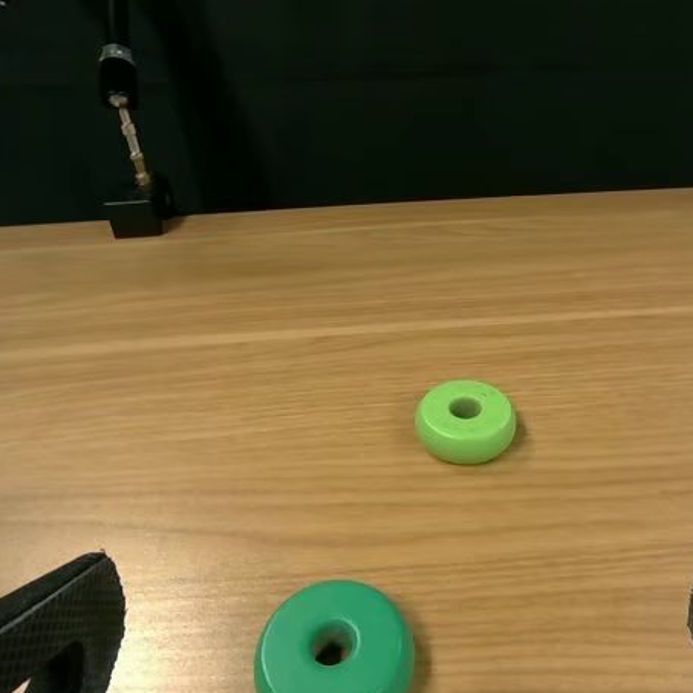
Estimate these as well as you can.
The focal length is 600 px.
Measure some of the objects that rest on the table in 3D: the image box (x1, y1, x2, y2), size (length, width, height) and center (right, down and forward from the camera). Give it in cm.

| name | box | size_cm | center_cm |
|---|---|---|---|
| light green ring | [415, 379, 517, 465] | [5.0, 4.5, 2.1] | [6.3, 4.4, 31.0] |

